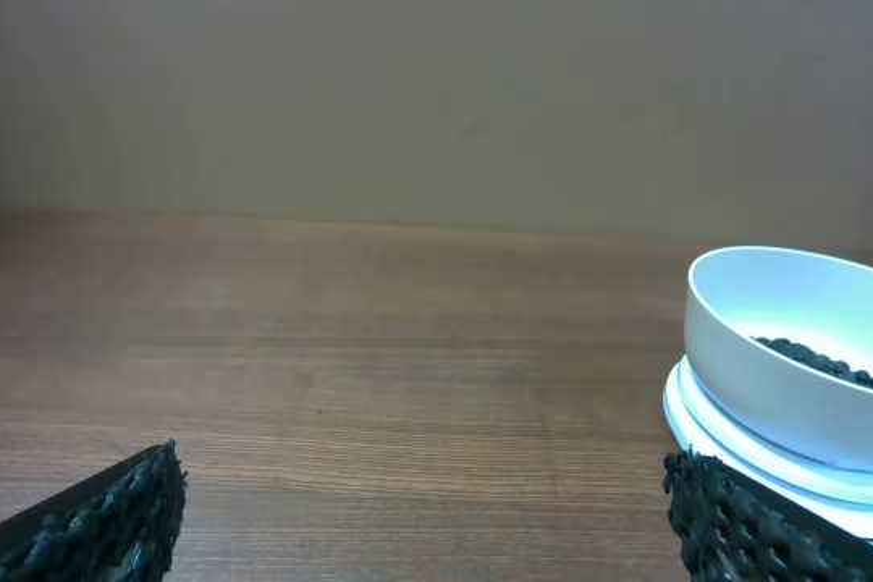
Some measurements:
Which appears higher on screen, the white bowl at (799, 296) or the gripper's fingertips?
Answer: The white bowl at (799, 296).
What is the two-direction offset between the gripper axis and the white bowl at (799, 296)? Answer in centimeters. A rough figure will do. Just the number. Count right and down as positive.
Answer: +25, +9
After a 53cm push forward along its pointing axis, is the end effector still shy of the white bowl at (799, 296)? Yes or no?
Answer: No.
